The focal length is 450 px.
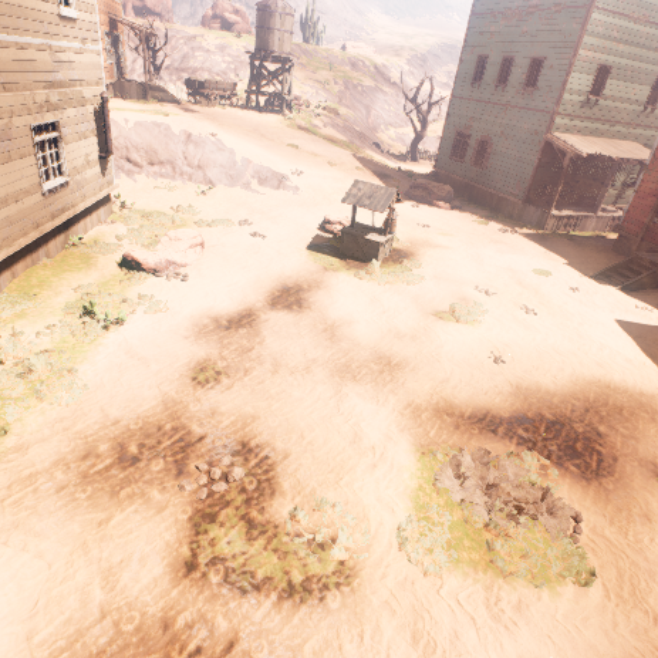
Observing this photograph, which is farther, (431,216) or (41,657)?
(431,216)

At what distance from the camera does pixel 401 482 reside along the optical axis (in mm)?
6887

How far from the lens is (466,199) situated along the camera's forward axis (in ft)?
87.6

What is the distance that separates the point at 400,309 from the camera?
40.3 feet

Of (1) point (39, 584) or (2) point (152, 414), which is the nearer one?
(1) point (39, 584)

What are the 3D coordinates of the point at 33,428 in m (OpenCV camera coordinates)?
(-4.53, 1.53, 6.90)

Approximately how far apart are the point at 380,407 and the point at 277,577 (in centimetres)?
377

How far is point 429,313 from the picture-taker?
1219 centimetres

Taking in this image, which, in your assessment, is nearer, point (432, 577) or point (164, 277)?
point (432, 577)

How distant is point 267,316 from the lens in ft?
36.3

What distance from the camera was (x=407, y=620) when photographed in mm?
5126

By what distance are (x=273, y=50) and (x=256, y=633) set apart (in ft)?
111

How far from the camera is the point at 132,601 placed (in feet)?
16.1

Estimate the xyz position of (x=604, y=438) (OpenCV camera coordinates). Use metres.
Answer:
(5.15, 2.05, 8.49)

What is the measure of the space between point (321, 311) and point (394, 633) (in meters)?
7.70

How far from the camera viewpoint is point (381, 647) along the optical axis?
4844mm

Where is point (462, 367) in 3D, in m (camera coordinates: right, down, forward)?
(2.92, 0.85, 9.96)

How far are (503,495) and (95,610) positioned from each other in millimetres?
5424

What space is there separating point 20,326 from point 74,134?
6.40 meters

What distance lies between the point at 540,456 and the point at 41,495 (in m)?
7.51

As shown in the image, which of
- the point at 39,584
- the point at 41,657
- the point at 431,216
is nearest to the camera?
the point at 41,657

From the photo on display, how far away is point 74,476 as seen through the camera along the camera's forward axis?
20.4 feet

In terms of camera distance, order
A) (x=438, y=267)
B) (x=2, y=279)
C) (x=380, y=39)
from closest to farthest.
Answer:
(x=2, y=279)
(x=438, y=267)
(x=380, y=39)
